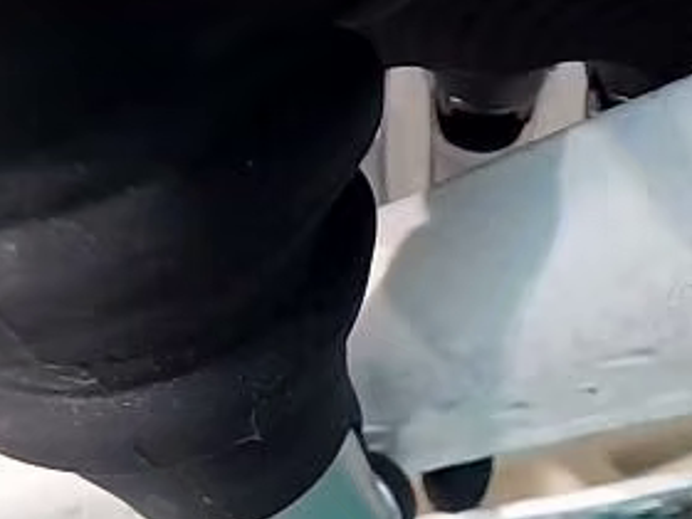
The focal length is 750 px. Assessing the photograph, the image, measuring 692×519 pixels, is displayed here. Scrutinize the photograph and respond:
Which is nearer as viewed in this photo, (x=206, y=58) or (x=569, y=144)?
(x=206, y=58)

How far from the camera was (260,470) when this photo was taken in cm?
7.3

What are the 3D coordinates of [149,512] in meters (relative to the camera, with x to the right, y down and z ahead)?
(-0.020, 0.026, 0.078)

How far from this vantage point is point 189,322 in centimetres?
6.0

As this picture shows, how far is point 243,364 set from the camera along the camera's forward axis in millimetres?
65

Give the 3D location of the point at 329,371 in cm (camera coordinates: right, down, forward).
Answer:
(-0.2, 1.1, 7.3)

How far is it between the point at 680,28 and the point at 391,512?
0.069 meters

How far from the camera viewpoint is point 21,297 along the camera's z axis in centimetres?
5.6

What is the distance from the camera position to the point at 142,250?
5.5cm

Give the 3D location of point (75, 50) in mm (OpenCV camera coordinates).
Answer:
(-14, -11, 46)

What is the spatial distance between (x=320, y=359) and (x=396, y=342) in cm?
2.7

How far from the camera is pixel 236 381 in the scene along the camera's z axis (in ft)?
0.215

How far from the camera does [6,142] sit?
48 mm

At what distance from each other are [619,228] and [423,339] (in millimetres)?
28

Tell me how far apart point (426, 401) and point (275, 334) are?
3.9 centimetres

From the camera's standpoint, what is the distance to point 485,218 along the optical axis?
0.093 meters

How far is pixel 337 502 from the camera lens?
0.083 meters

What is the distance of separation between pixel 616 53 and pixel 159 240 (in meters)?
0.063
